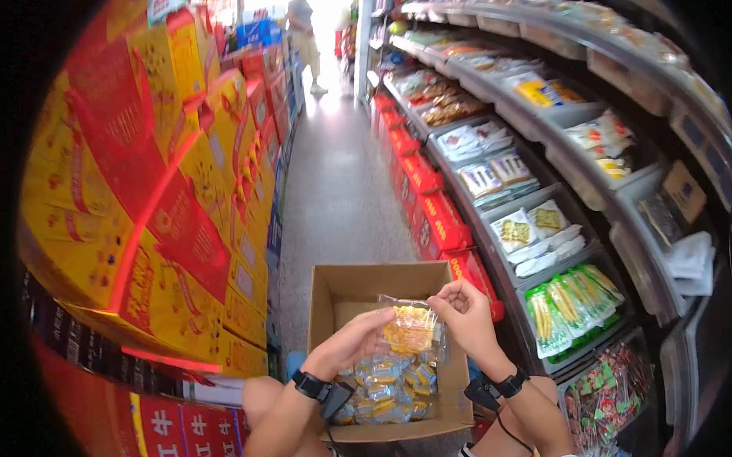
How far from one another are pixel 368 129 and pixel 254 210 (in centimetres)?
145.3

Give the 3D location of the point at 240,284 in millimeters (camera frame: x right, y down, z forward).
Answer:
(-358, 154, 604)

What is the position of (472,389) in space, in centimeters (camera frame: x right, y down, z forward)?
(15.9, 24.6, 28.0)

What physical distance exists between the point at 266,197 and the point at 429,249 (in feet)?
2.426

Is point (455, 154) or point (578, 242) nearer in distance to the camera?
point (578, 242)

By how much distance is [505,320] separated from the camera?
2.143 ft

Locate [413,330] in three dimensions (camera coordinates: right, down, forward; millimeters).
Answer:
(71, 156, 337)

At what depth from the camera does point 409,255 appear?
1.142m

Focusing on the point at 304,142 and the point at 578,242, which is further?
the point at 304,142

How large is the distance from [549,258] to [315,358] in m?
0.582

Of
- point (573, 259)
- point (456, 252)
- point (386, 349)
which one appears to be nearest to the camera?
point (386, 349)

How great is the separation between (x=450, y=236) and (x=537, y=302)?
1.343 feet

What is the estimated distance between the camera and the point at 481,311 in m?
0.293

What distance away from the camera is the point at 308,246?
46.05 inches

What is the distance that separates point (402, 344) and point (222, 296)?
42.6 cm

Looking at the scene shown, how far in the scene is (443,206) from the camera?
90.7 centimetres

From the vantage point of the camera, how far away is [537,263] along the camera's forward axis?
494mm

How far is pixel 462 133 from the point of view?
0.847 metres

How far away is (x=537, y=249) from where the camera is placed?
1.683 ft

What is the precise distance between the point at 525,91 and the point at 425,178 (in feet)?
1.978

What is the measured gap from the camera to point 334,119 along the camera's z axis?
7.748ft

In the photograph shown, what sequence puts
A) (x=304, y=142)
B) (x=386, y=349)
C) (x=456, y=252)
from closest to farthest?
1. (x=386, y=349)
2. (x=456, y=252)
3. (x=304, y=142)

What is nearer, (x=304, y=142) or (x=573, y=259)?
(x=573, y=259)
